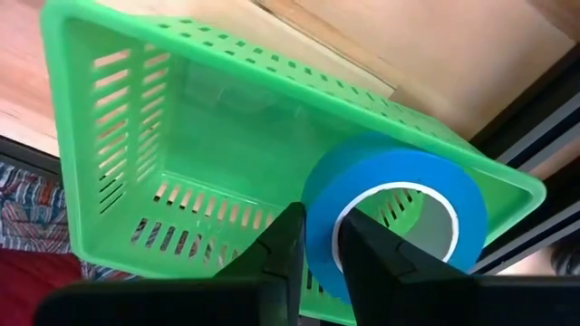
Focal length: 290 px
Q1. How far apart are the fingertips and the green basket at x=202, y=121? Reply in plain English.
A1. I estimate 77 millimetres.

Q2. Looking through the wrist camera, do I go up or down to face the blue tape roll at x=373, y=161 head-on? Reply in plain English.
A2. Up, in its own frame.

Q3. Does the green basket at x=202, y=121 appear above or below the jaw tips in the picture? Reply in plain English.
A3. The green basket at x=202, y=121 appears above the jaw tips in the picture.

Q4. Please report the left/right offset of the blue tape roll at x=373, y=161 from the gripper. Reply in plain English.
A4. 13 millimetres to the right to line up with the blue tape roll at x=373, y=161.

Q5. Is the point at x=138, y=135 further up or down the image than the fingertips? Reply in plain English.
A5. The point at x=138, y=135 is further up in the image.

